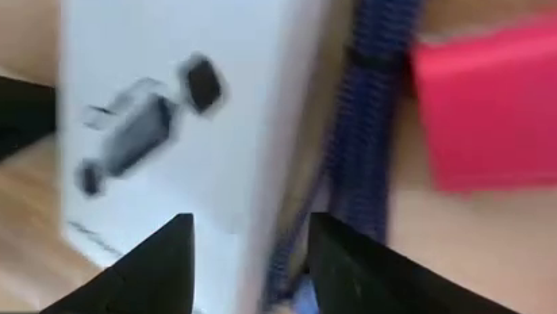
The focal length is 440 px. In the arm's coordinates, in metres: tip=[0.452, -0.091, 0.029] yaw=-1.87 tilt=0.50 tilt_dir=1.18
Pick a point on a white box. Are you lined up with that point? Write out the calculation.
White box: pixel (184, 113)
Spot straight below the gripper: (268, 220)
Gap right in the picture: about -0.024 m
Gap up in the picture: about 0.027 m
Picture right, in the arm's axes = (cos(yaw), sin(yaw)) = (cos(-1.87), sin(-1.87)) = (-0.295, -0.956)
Picture up, in the arm's axes = (-sin(yaw), cos(yaw)) = (0.956, -0.295)
Move = gap right * picture right + gap up * picture up = -0.024 * (-0.295, -0.956) + 0.027 * (0.956, -0.295) = (0.033, 0.015) m
New position = tip + move = (0.452, -0.091) + (0.033, 0.015) = (0.485, -0.076) m
Length of the move = sqrt(0.033^2 + 0.015^2) = 0.036 m
Lined up (within 0.02 m)? 0.036 >= 0.02, so no
